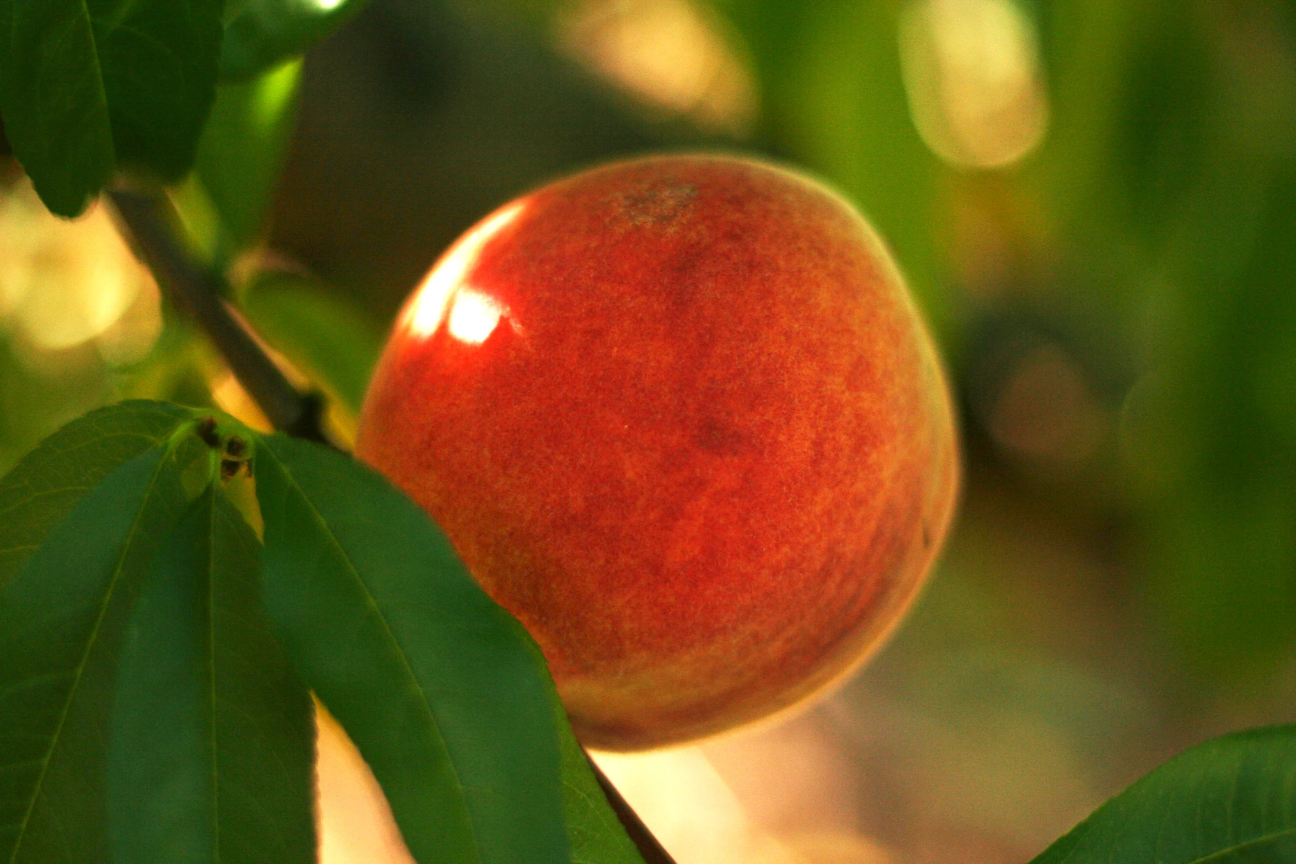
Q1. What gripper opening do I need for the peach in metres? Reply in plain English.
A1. The true width of the peach is 0.063 meters.

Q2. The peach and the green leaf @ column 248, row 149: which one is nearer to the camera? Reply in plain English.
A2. Weighing the peach against the green leaf @ column 248, row 149 for camera distance, the nearer is the peach.

